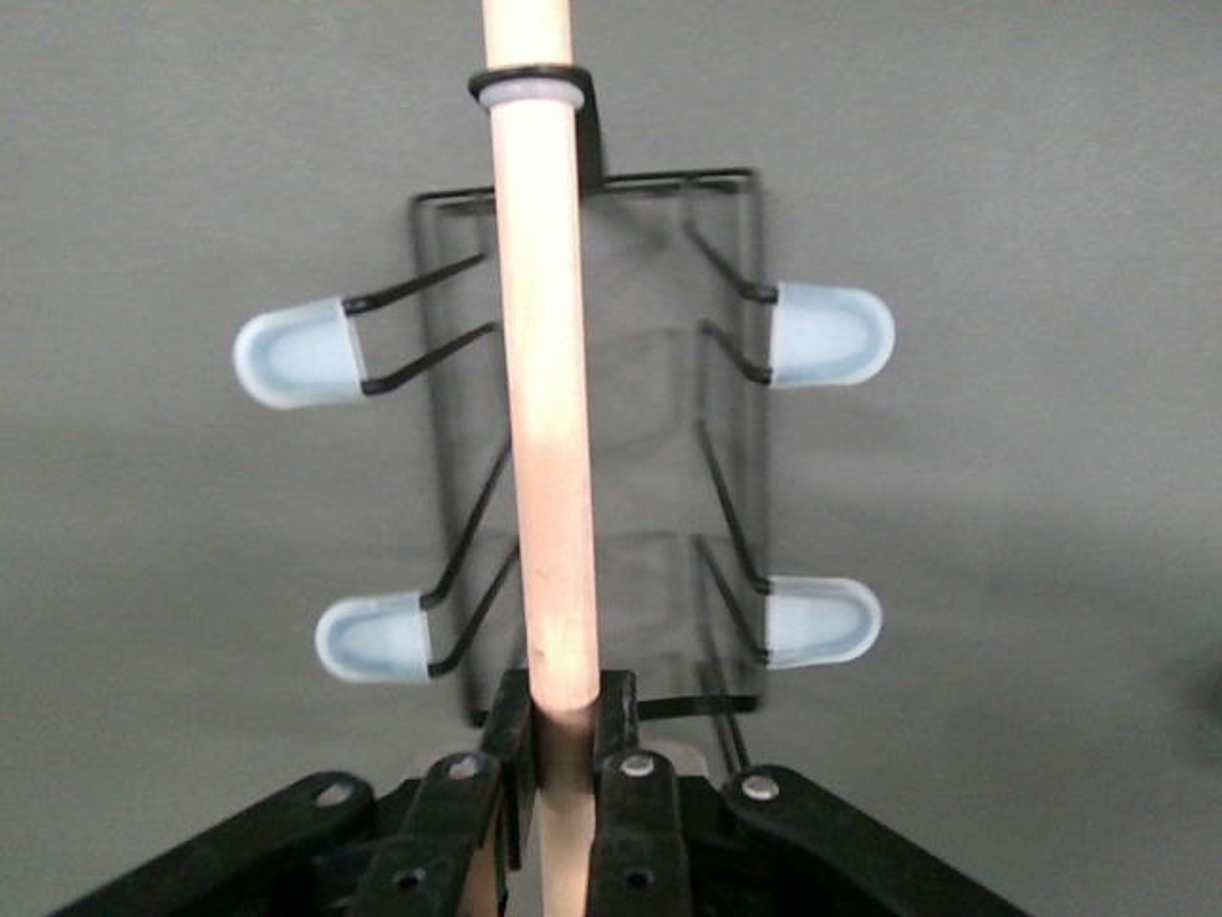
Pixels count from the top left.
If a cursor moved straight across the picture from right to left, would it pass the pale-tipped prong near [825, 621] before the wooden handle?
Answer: Yes.
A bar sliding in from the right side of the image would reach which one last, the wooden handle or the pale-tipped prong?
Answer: The wooden handle.
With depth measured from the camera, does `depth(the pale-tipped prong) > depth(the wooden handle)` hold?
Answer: Yes.
